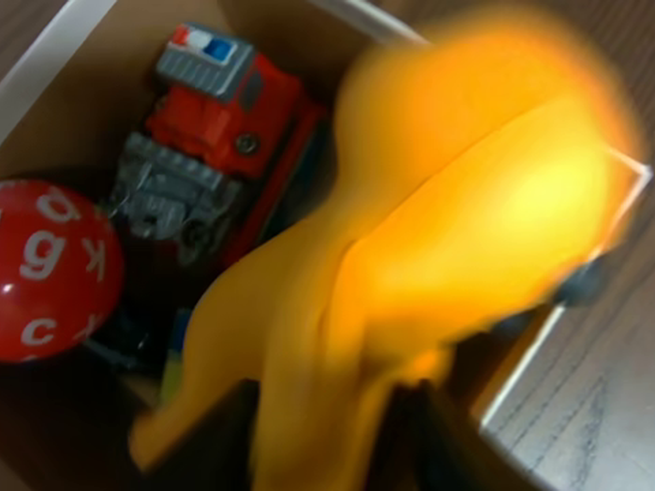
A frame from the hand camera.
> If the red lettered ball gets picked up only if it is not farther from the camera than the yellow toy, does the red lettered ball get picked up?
no
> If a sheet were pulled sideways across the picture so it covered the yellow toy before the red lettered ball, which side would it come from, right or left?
right
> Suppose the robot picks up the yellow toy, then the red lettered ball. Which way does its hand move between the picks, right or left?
left
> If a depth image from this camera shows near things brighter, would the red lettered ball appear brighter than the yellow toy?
no
